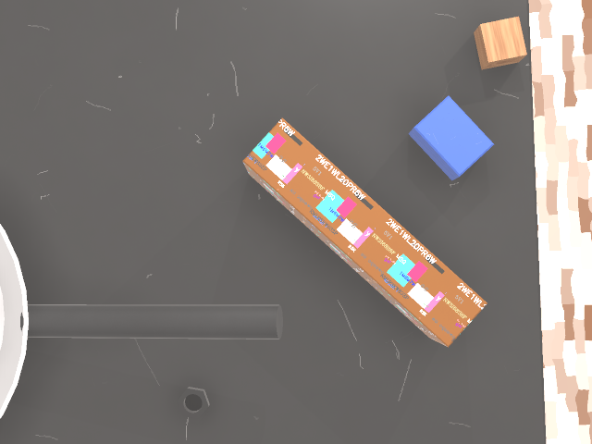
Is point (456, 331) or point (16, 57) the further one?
point (16, 57)

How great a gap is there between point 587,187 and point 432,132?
95.9 centimetres

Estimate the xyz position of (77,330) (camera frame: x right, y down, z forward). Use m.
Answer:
(-0.143, 0.071, 0.695)

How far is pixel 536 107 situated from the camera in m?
1.613

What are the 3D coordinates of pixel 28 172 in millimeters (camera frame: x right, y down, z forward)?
(-188, -35, 749)

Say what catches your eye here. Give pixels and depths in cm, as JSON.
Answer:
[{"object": "box", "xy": [363, 234], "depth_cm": 65.4}, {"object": "block", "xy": [450, 139], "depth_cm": 71.5}]

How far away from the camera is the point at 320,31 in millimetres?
754

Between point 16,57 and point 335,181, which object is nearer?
point 335,181

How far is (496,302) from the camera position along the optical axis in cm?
74.6

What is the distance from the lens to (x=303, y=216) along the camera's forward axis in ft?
2.156

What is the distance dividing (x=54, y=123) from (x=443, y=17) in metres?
0.285

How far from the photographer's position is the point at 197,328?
67.9cm

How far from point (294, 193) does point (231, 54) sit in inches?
5.83

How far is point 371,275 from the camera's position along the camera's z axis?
653 millimetres

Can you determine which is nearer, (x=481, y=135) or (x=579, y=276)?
(x=481, y=135)

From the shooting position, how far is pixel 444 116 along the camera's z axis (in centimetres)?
71.5

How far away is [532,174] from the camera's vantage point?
75.0cm

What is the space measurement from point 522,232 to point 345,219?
159mm
